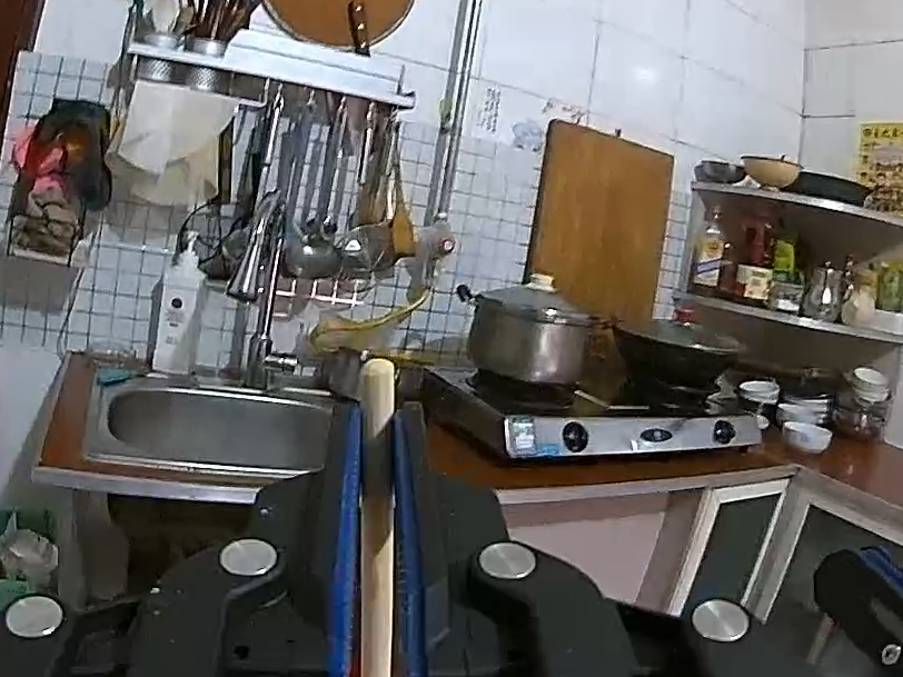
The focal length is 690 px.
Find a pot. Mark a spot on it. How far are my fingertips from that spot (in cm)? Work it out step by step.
Where the fingertips would meet: pixel (374, 437), depth ~ 13.1 cm
Pot: pixel (526, 335), depth ~ 123.7 cm
Ahead = object depth - fingertip depth = 123.7 - 13.1 = 110.6 cm
Right of the fingertips ~ 27.7 cm
Down from the fingertips ~ 10.7 cm
Distance = sqrt(ahead**2 + right**2 + down**2) = sqrt(110.6**2 + 27.7**2 + 10.7**2) = 114.5 cm
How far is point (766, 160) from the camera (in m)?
1.616
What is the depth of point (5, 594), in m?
0.955
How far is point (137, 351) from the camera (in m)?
1.361
